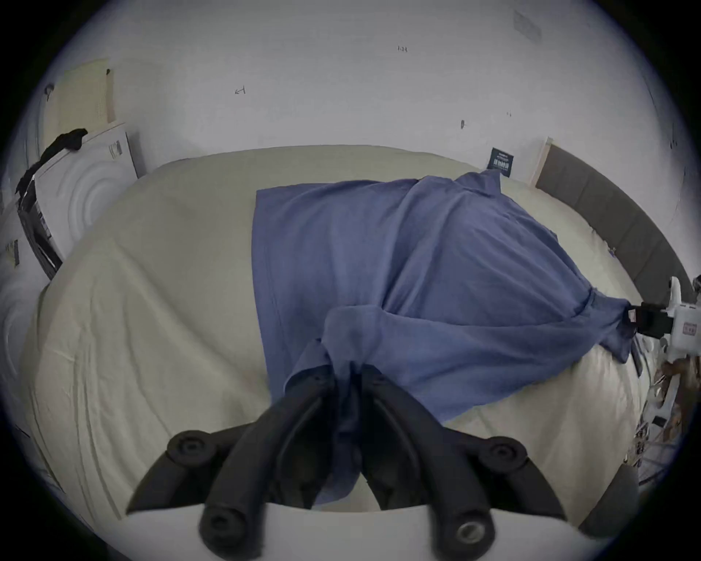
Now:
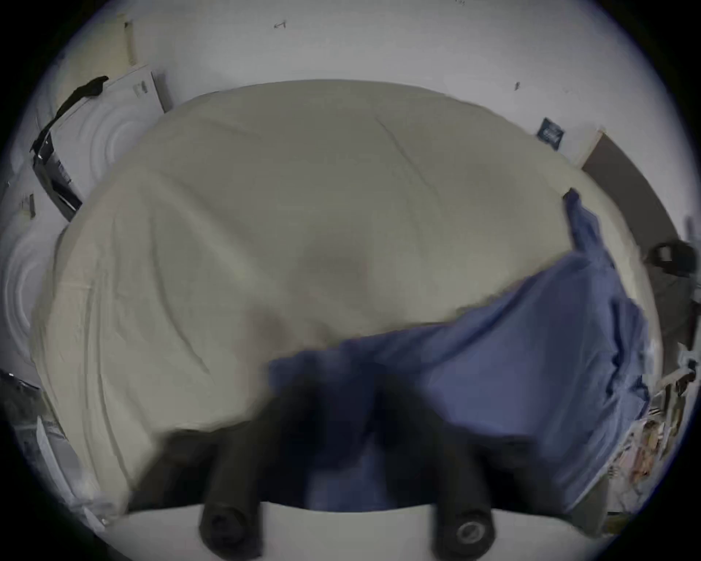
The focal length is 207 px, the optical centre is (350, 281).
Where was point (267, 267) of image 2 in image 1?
[225, 363]
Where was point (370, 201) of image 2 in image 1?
[315, 286]
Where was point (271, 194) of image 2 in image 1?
[226, 286]
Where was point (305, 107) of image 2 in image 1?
[260, 180]
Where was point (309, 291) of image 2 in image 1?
[264, 384]
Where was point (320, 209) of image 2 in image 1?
[269, 300]
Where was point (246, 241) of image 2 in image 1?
[206, 337]
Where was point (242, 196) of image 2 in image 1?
[200, 288]
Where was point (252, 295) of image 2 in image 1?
[216, 389]
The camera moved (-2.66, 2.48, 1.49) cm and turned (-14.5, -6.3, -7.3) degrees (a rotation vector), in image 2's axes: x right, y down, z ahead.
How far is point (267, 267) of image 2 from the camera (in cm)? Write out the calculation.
In image 1: (225, 363)
Lens distortion: too large to triangulate
Depth ≈ 13.9 cm
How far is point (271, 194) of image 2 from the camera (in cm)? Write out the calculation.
In image 1: (226, 286)
Lens distortion: too large to triangulate
Depth ≈ 17.4 cm
